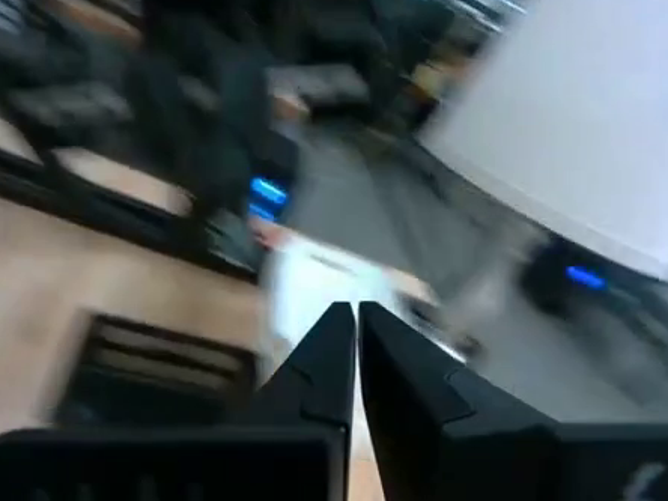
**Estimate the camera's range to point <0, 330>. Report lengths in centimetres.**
About 38.6 cm from the camera.

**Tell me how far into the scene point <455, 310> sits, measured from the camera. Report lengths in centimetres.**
It's roughly 51.0 cm from the lens.

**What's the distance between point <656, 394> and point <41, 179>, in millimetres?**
Roughly 3355 mm.

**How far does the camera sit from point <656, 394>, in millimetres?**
2902 mm or so.

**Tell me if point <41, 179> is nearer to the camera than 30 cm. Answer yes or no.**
No

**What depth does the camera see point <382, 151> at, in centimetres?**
Around 397.0 cm.

